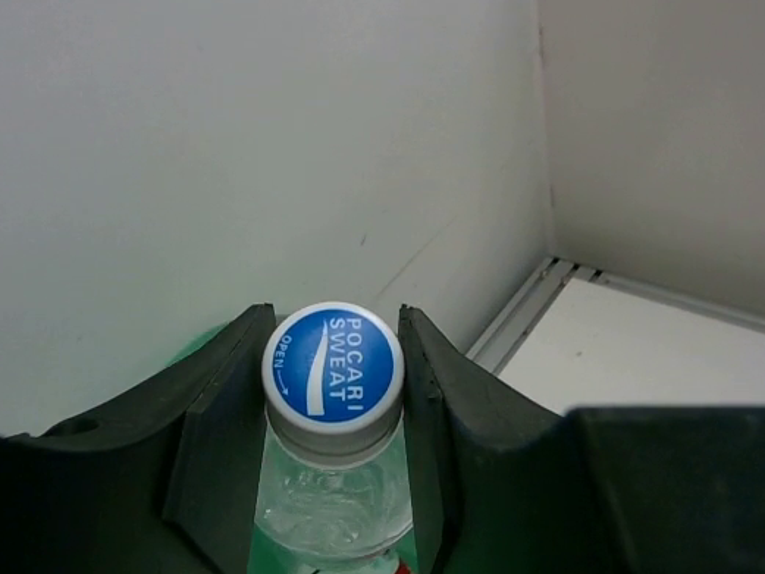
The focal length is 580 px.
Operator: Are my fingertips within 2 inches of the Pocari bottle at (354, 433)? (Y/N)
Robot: Y.
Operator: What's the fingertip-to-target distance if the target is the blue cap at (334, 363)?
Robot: About 29 millimetres straight-line.
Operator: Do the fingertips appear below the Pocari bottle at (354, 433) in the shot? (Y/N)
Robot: N.
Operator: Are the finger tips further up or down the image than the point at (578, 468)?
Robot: In the image, the finger tips appear further up.
